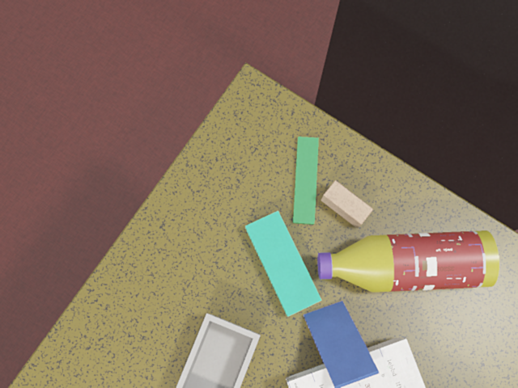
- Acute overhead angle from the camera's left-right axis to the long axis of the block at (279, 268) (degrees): 65°
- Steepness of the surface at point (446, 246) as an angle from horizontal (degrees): 22°
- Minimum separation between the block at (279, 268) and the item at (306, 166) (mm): 12 millimetres
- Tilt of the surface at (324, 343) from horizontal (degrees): 43°
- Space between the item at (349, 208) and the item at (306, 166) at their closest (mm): 7 millimetres
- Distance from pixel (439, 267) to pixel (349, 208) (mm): 120 millimetres
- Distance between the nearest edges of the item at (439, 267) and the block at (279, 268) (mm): 9 millimetres
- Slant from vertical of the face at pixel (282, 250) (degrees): 90°
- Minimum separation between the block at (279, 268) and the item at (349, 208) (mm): 56 millimetres
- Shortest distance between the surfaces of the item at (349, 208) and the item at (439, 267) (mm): 15 millimetres
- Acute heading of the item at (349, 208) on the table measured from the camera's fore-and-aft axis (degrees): 50°
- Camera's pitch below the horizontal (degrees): 78°
